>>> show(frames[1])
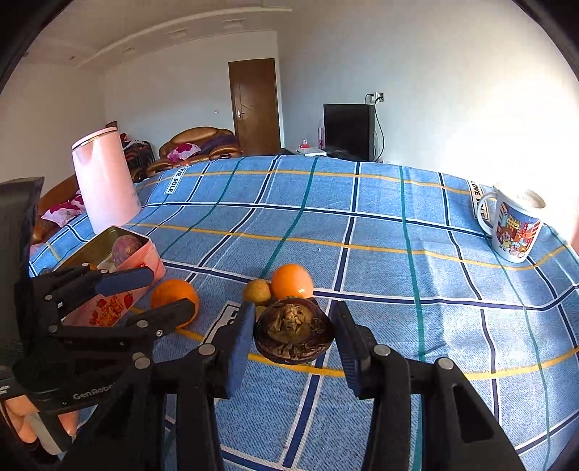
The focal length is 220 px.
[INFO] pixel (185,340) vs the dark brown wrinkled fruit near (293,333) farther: pixel (185,340)
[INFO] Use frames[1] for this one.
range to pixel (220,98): 3266 mm
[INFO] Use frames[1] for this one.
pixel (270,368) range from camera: 146 mm
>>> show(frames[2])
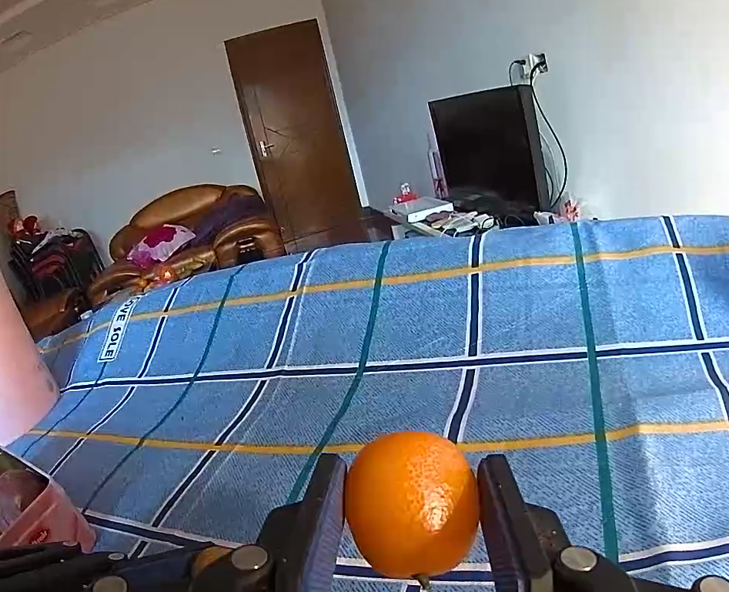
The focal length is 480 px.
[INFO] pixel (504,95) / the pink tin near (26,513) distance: 1625 mm
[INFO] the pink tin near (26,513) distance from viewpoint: 192 mm
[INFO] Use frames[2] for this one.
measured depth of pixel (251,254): 3306 mm
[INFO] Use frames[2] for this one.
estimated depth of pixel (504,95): 1450 mm
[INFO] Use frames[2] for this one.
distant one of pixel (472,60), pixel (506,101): pixel (472,60)
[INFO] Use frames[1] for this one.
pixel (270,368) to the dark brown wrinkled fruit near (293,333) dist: 66 mm
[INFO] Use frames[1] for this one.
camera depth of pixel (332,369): 141 mm
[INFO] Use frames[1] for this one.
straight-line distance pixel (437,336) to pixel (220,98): 4481 mm
